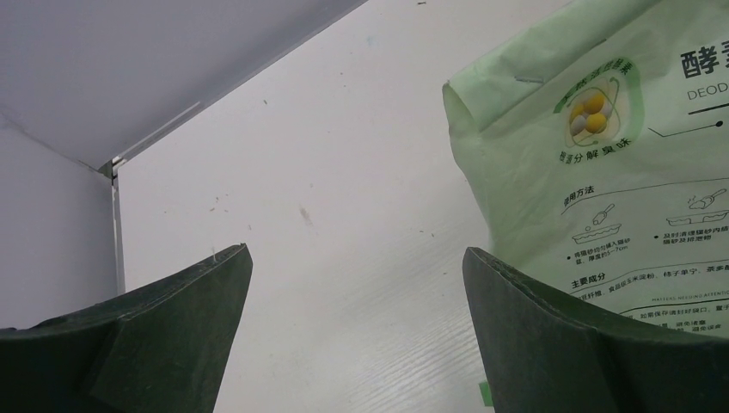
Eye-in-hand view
If the gripper's fingertips can go 9 cm, is the scoop at (702, 204) close enough to reach in a straight line?
no
Assuming the fingertips can cover 6 cm in a straight line, is the green bag at (588, 109) close enough for them to reach?
no
